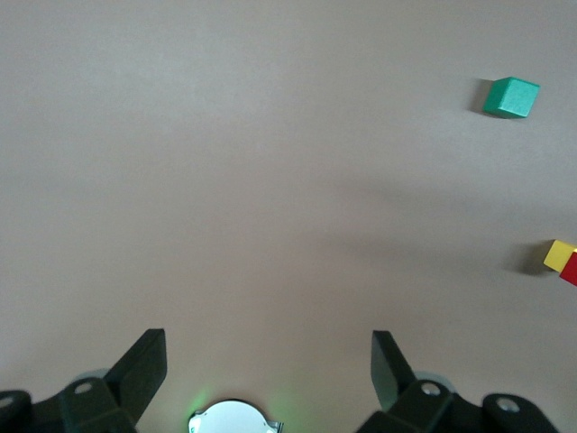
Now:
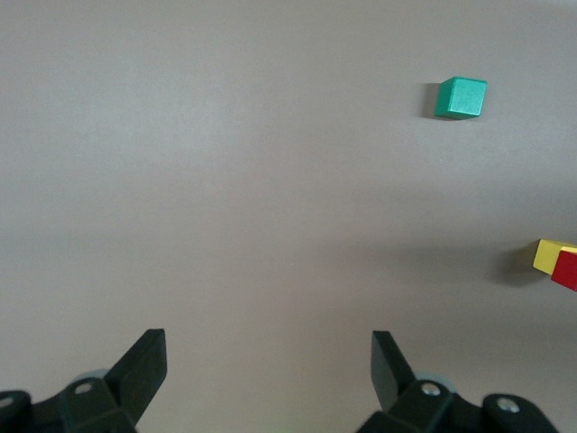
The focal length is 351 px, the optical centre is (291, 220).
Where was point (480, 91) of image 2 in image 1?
[531, 94]
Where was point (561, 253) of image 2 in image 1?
[573, 254]
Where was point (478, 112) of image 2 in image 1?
[526, 113]
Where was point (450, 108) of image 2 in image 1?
[500, 106]
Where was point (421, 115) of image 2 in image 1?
[469, 108]
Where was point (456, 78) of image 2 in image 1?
[512, 79]
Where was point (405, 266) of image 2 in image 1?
[429, 247]
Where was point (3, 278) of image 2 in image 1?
[53, 207]
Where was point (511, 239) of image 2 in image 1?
[529, 236]
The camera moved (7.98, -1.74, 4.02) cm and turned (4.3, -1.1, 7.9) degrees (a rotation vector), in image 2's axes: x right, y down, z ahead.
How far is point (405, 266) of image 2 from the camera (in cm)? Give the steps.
Same point in image 1: (429, 247)
Lens distortion: small
With the camera's turn undone = (429, 247) rotated by (-4.3, 1.1, -7.9) degrees = (442, 254)
Disparity in x = 442 - 405 = 37 px
Pixels from centre = 442 - 291 = 151 px
Depth = (focal length × move right - pixels from centre × move ahead) / disparity = (351 × 7.98 - 151 × 4.02) / 37 = (2800.98 - 607.02) / 37 = 2193.96 / 37 = 59.3 cm
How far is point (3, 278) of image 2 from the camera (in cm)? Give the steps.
Same point in image 1: (53, 207)
Lens distortion: small
With the camera's turn undone = (53, 207) rotated by (-4.3, 1.1, -7.9) degrees = (64, 265)
Disparity in x = 64 - 3 = 61 px
Pixels from centre = 64 - 291 = -227 px
Depth = (focal length × move right - pixels from centre × move ahead) / disparity = (351 × 7.98 - (-227) × 4.02) / 61 = (2800.98 - (-912.54)) / 61 = 3713.52 / 61 = 60.9 cm
